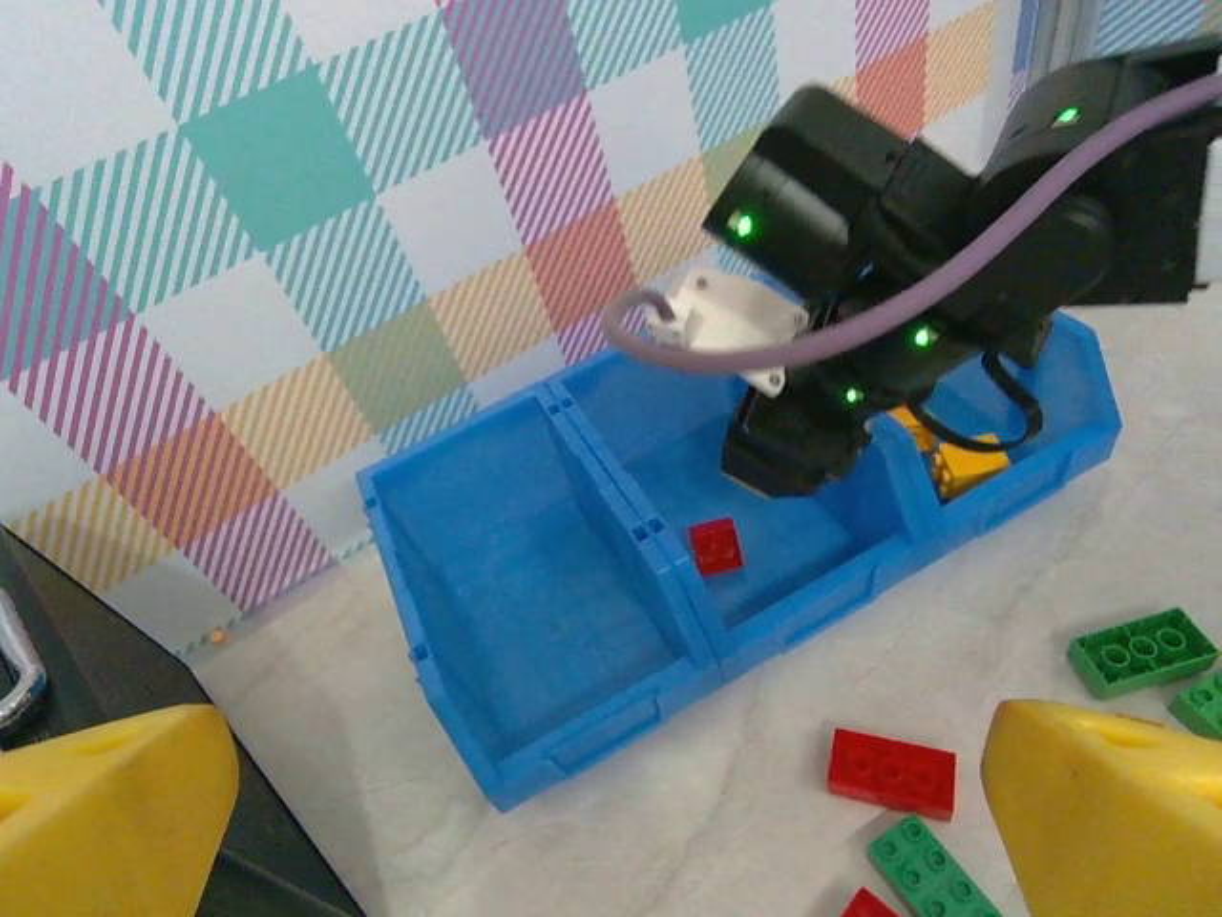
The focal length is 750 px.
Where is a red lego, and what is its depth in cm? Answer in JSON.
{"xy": [884, 772], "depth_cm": 40.7}
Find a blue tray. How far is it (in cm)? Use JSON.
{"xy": [566, 625], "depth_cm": 53.9}
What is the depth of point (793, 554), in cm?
53.2
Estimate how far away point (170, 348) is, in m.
0.50
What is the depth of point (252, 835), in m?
0.37
